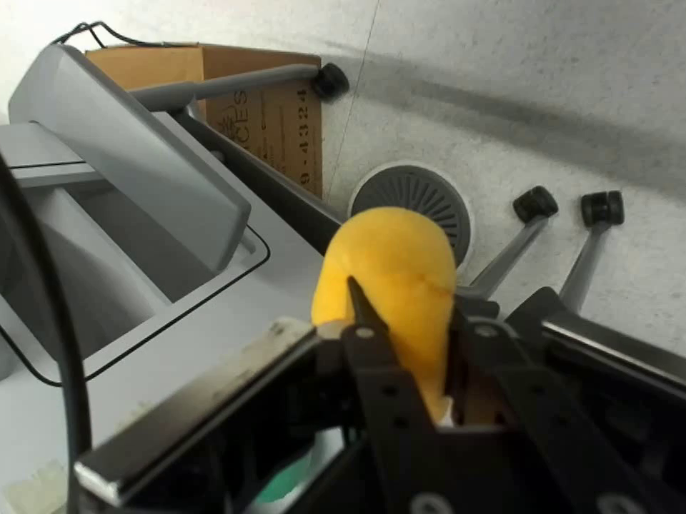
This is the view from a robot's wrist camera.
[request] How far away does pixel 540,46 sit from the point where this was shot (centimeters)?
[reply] 80.5 cm
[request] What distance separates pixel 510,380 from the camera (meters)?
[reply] 0.103 m
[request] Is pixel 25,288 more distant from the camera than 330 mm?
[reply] Yep
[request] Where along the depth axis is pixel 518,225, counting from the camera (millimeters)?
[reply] 888 mm
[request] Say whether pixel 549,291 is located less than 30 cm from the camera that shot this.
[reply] Nope
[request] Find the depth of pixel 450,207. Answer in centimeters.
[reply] 91.2 cm
